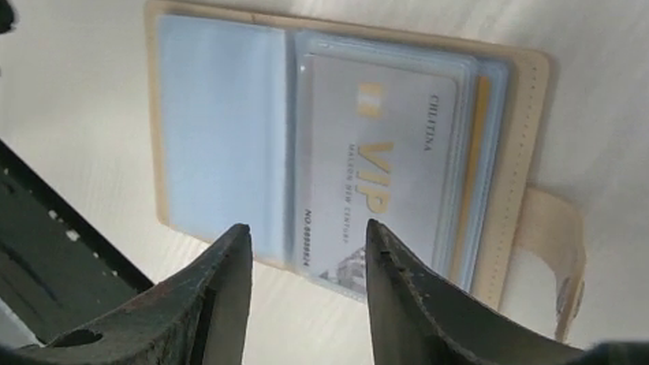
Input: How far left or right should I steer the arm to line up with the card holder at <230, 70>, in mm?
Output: 32 mm to the left
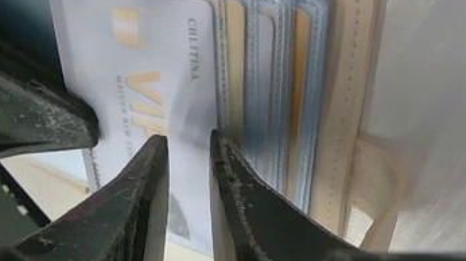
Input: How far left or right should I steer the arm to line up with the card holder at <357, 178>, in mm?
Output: 43 mm to the right
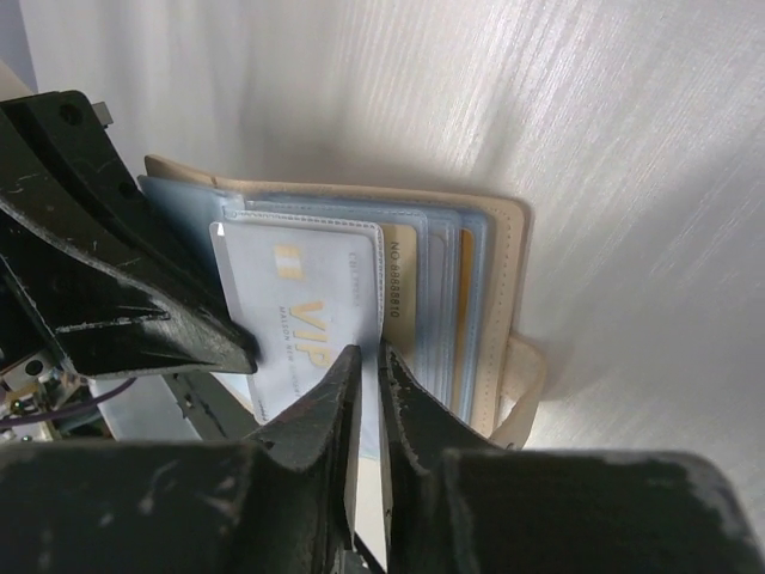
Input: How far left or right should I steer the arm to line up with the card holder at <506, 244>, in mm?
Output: 38 mm to the right
